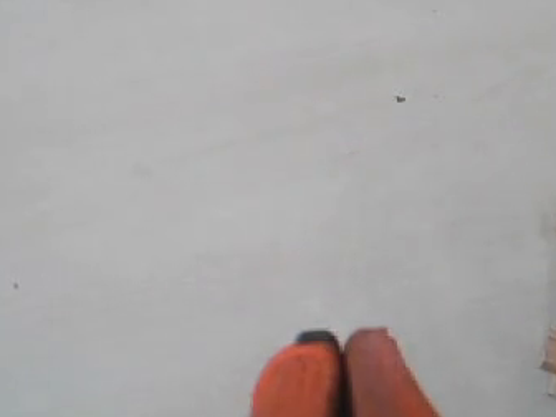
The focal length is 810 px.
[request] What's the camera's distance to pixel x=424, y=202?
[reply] Around 425 mm.
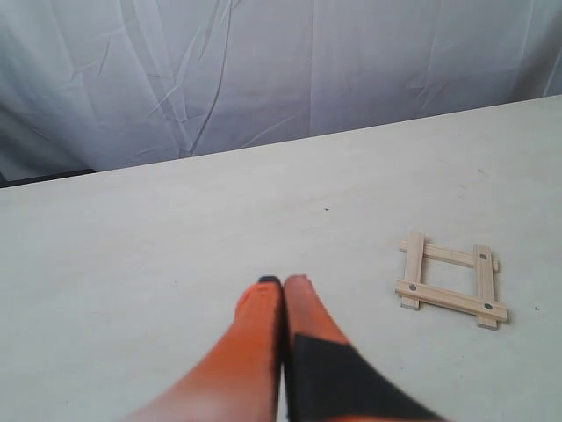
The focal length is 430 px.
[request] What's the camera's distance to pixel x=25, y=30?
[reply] Around 666 mm.
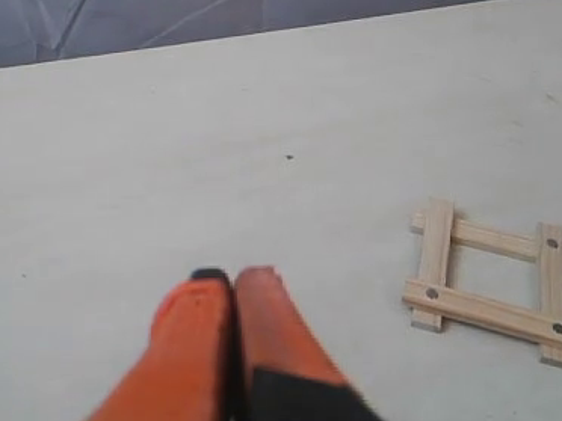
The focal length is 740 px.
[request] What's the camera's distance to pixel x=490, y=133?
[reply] Around 637 mm.
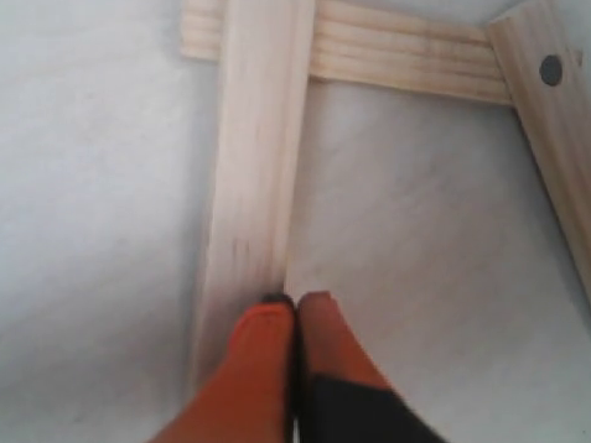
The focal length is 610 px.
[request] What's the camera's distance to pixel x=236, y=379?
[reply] Around 86 mm.
